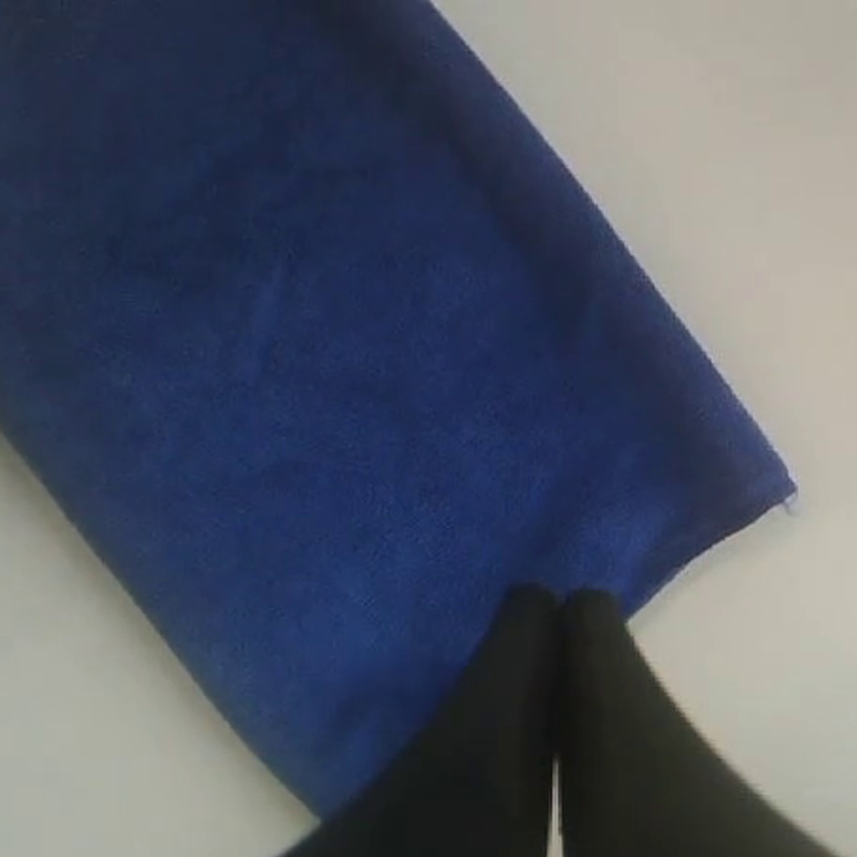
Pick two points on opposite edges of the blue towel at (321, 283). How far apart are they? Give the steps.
Real size ≈ 16.2 cm
Edge pixels: (47, 486), (531, 129)
Size in the image = √((531 - 47)² + (486 - 129)²) = 601 px
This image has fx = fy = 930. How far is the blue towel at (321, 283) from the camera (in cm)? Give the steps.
Distance from the camera = focal length × real size / size in the image = 930 × 16.2 / 601 = 25.1 cm
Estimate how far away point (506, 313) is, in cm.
26.5
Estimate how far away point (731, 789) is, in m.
0.075
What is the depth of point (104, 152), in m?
0.255
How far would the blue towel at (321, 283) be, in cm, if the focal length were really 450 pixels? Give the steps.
Distance from the camera = focal length × real size / size in the image = 450 × 16.2 / 601 = 12.1 cm
